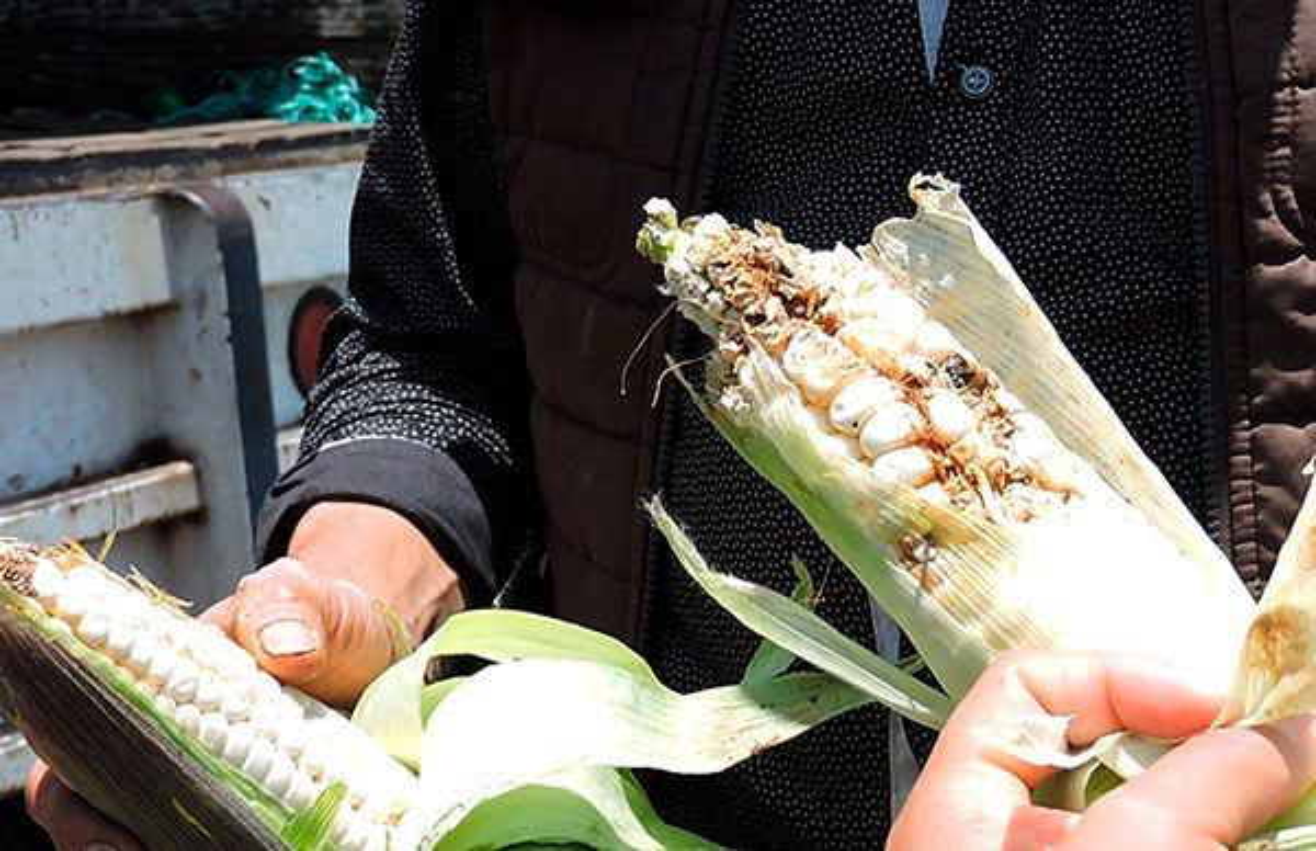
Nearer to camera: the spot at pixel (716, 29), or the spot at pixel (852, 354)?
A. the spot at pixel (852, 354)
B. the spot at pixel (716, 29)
A

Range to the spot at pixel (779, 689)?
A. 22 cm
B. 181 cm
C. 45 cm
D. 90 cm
D

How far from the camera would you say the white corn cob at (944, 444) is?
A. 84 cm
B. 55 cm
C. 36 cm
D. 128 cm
A

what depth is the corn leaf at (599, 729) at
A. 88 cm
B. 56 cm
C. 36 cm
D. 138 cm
A

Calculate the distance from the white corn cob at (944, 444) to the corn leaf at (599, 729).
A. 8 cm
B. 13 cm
B

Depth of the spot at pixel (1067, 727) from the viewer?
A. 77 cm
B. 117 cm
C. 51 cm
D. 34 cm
A

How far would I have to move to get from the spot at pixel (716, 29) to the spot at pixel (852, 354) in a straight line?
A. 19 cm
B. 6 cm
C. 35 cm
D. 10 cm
A

